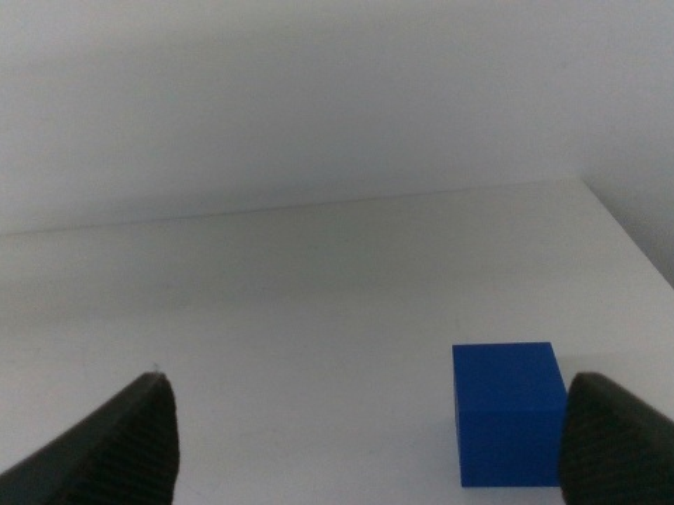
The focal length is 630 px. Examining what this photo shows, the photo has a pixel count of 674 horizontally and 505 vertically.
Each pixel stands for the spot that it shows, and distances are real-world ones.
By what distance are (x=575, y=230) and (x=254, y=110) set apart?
0.317 m

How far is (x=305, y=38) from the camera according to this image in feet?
1.928

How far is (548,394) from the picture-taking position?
0.293 metres

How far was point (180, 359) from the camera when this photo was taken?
1.434 feet

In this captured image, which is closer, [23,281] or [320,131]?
[23,281]

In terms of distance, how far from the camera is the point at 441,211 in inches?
24.15

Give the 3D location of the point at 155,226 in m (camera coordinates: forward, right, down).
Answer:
(0.647, -0.185, -0.026)

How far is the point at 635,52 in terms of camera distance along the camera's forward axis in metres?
0.591

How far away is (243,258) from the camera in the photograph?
0.564 m

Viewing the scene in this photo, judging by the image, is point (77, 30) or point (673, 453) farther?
point (77, 30)

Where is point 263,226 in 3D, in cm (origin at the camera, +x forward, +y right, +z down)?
(62.1, -7.2, -2.5)

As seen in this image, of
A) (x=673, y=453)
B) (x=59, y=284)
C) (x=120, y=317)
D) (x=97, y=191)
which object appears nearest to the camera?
(x=673, y=453)

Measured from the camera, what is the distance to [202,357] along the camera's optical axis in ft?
1.432

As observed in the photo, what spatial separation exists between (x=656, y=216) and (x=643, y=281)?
23.2 cm

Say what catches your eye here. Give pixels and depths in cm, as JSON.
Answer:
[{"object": "blue cube", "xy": [509, 411], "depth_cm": 28.7}]

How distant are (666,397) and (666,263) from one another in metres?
0.380

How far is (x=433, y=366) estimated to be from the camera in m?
0.407

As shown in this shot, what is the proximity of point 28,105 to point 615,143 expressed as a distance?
576 mm
